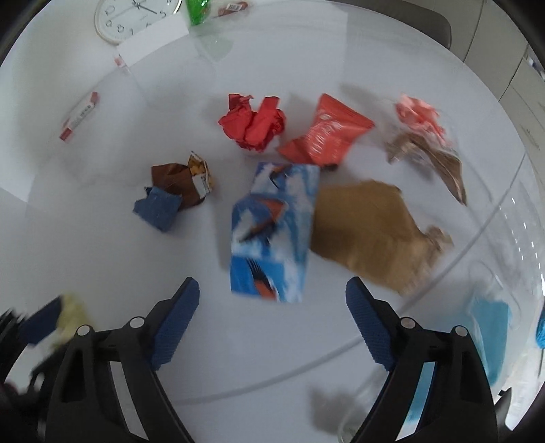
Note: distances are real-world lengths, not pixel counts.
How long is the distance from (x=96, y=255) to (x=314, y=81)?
33.4 cm

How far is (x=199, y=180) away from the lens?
0.167 metres

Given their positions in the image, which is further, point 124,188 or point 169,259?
point 124,188

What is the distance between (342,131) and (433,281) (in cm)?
14.8

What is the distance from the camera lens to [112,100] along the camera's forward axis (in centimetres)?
29.2

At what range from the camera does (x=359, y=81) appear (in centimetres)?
20.8

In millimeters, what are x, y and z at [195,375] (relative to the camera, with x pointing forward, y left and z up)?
(133, 63, -124)

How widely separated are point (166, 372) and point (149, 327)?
0.121 metres

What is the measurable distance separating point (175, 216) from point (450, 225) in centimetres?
25.4

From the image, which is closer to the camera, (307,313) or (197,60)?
(307,313)

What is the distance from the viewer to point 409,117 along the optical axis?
0.142 m

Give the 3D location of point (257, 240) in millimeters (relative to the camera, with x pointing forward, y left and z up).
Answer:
(124, 9, -9)

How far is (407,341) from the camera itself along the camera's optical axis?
5.8 cm

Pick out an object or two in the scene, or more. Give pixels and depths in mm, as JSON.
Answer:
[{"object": "blue bird-print box", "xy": [272, 231], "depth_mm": 123}]

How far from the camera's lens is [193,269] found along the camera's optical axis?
160mm

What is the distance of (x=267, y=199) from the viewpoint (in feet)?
0.436

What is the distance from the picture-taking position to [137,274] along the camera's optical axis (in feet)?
0.542
